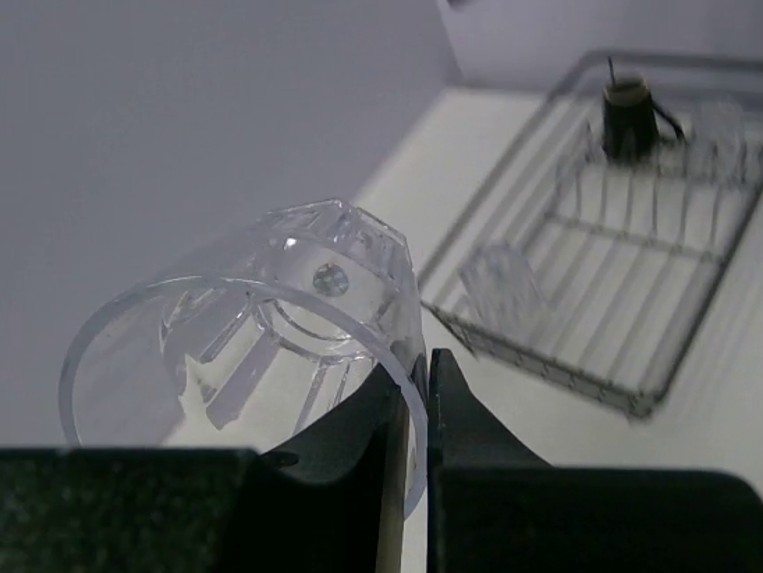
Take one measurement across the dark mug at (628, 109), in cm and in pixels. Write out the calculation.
Real size ≈ 9.6 cm
Edge pixels: (615, 79), (649, 153)
Apparent size = √((649 − 615)² + (153 − 79)²) = 81 px
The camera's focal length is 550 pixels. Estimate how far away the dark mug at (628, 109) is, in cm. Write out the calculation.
Depth = focal length × real size / apparent size = 550 × 9.6 / 81 = 65.2 cm
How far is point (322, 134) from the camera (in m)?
0.744
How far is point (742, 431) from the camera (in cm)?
46.9
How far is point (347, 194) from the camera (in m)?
0.809
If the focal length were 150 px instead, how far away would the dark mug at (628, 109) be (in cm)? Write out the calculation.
Depth = focal length × real size / apparent size = 150 × 9.6 / 81 = 17.8 cm
